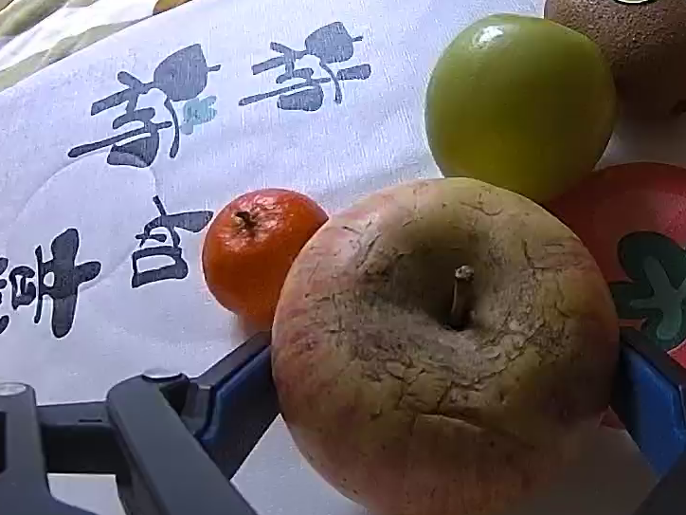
The big wrinkled brownish apple sits 12.2 cm from the camera.
The estimated width of the big wrinkled brownish apple is 6.1 cm.
